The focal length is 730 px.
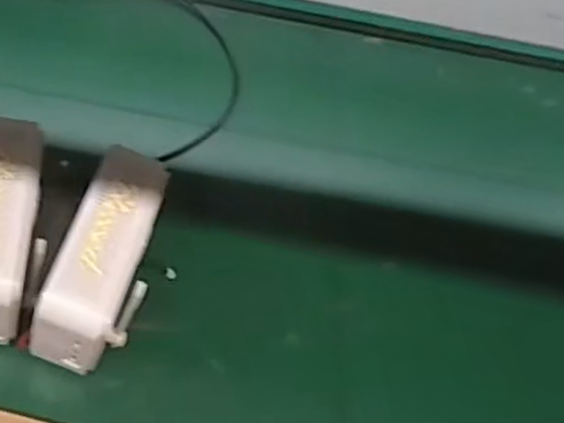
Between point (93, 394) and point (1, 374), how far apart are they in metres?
0.085

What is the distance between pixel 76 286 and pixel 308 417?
20.3cm

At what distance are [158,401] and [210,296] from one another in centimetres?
7.8

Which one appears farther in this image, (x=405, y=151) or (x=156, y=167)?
(x=405, y=151)

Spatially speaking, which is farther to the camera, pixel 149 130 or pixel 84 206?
pixel 149 130

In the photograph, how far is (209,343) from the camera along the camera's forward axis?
518mm

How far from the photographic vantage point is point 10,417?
1.403ft

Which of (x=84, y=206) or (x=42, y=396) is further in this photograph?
(x=42, y=396)

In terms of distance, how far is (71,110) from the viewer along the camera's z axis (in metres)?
0.568

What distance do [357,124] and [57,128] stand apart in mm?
264

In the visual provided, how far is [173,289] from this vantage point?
518 millimetres

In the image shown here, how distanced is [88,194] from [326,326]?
0.675ft

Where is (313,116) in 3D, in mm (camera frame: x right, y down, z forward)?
(23, -83, 655)

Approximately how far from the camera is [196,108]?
0.607m

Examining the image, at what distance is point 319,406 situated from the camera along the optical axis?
0.538m

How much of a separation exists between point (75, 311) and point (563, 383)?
1.763 feet

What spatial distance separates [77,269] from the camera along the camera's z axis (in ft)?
1.347

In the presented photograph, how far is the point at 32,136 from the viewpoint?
1.447 ft

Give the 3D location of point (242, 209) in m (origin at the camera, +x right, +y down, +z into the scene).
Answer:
(-0.043, -0.003, 0.738)

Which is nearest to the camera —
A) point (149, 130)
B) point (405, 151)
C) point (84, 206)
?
point (84, 206)

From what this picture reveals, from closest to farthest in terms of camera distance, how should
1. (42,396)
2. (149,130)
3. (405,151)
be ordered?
(42,396), (149,130), (405,151)

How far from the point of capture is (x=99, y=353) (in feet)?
1.584

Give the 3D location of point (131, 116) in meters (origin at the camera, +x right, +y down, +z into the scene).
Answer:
(-0.124, -0.077, 0.588)
